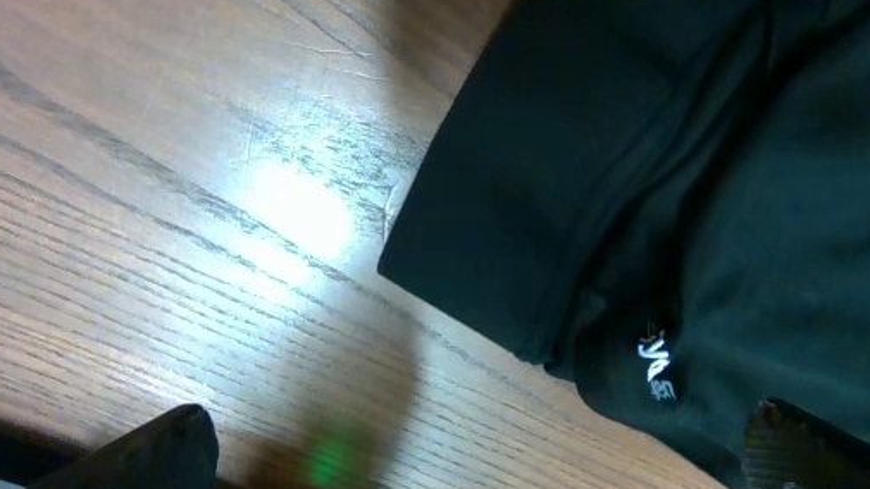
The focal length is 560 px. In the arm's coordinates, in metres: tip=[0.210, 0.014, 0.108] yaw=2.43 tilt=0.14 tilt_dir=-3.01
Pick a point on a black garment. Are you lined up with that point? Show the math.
Black garment: pixel (724, 171)
Where the gripper would land: (450, 212)
Error right in the image ≈ 0.091 m
Error up in the image ≈ 0.020 m
Image right, in the arm's axes = (cos(yaw), sin(yaw)) = (cos(2.43), sin(2.43)) = (-0.757, 0.653)
Image up, in the arm's axes = (-sin(yaw), cos(yaw)) = (-0.653, -0.757)
Move = error right × image right + error up × image up = 0.091 × (-0.757, 0.653) + 0.020 × (-0.653, -0.757) = (-0.082, 0.044) m
Target = tip + move = (0.210, 0.014) + (-0.082, 0.044) = (0.128, 0.058) m
Length of the move = √((-0.082)² + 0.044²) = 0.093 m
Lined up (within 0.02 m)? 0.093 ≥ 0.02, so no
